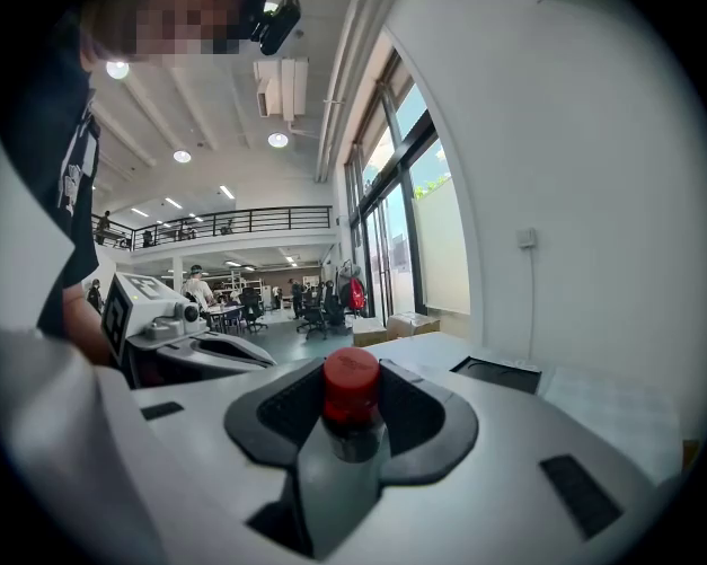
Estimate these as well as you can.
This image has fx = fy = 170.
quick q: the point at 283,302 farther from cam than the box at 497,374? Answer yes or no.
yes
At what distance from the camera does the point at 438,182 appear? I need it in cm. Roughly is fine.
~150 centimetres
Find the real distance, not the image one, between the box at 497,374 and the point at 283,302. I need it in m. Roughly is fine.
~6.29 metres
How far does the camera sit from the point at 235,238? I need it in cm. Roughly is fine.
~457 centimetres
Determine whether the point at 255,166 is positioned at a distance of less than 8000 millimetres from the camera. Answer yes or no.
yes
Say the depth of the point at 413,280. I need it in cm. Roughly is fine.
~200 centimetres
